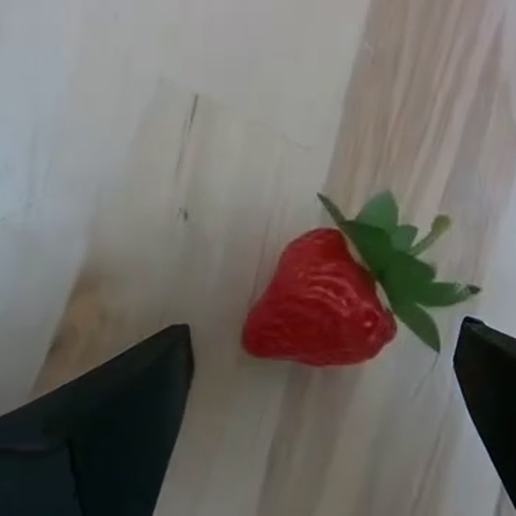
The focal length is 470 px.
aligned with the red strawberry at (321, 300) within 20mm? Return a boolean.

True

